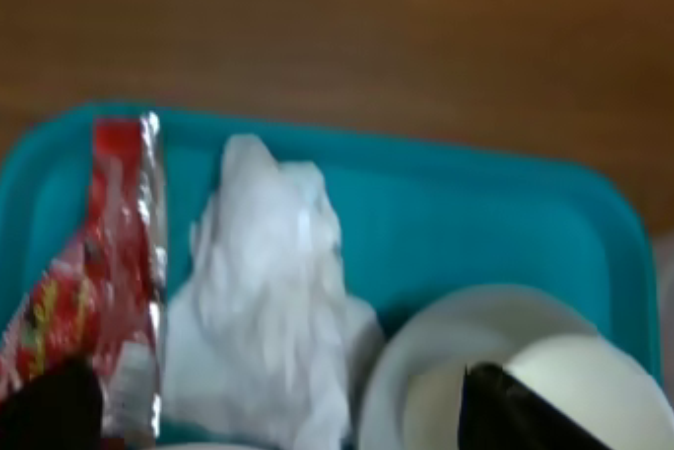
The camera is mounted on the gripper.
- In the camera image, which one lacks the other on its left side: the white tissue near x=274, y=338 or the crinkled red snack wrapper near x=91, y=310?
= the crinkled red snack wrapper
- To shift a digital zoom from framing the crinkled red snack wrapper near x=91, y=310 to framing the white tissue near x=274, y=338, which horizontal direction must the view pan in the image, left or right?
= right
